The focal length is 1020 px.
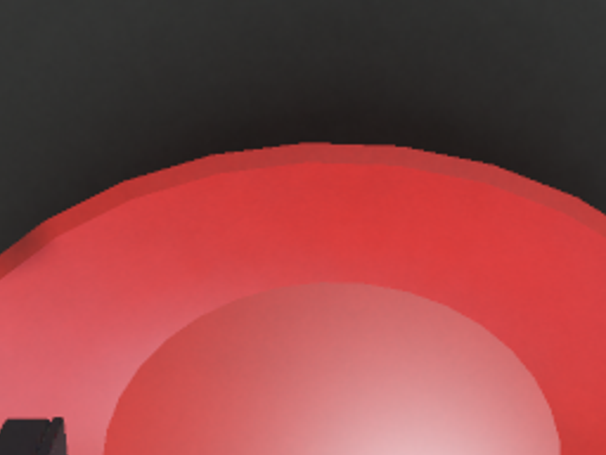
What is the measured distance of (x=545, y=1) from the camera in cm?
16.0

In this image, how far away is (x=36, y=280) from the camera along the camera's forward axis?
0.525 ft

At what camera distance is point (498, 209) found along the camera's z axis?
15.3 centimetres

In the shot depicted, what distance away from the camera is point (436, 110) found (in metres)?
0.169
